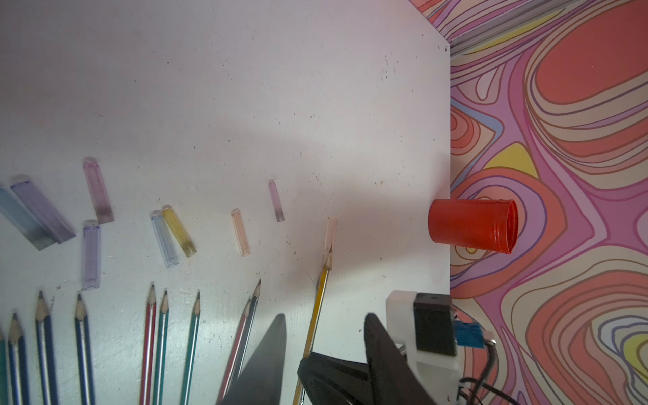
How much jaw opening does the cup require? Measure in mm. 98
